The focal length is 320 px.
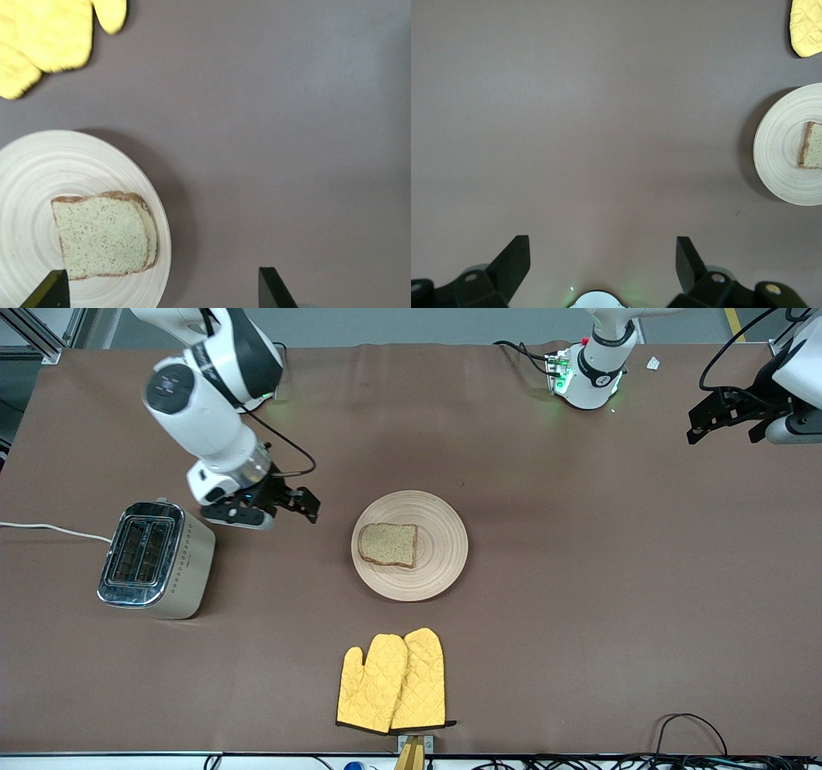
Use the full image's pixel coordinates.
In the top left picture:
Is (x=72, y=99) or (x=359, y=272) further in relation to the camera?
(x=72, y=99)

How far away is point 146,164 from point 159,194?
45mm

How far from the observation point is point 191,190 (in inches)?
17.18

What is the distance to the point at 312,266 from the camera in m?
0.422

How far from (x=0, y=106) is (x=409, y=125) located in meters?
0.553

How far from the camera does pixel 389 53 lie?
1.285 feet

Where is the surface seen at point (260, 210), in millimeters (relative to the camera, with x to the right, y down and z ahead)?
(71, 74, 425)

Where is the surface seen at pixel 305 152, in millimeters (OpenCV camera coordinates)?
(124, -2, 412)

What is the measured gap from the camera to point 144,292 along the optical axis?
1.355ft

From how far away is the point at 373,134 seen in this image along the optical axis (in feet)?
1.315

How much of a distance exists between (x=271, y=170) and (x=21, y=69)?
0.369 meters

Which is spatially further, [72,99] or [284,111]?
[72,99]

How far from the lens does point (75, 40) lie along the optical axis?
0.417m

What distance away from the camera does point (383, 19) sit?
39.0cm

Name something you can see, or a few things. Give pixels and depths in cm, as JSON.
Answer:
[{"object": "plate", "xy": [8, 221], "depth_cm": 44.4}]

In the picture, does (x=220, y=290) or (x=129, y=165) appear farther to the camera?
(x=220, y=290)

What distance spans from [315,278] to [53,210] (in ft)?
1.176

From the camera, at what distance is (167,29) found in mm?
423
